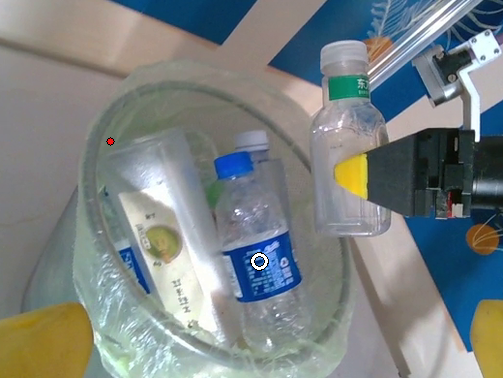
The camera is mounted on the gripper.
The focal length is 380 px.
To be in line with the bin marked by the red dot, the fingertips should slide 12.1 centimeters left.
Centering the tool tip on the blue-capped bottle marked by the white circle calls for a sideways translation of 1.4 centimeters left.
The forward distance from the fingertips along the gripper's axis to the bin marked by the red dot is 18.8 centimeters.
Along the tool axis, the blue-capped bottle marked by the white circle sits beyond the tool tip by 15.8 centimeters.
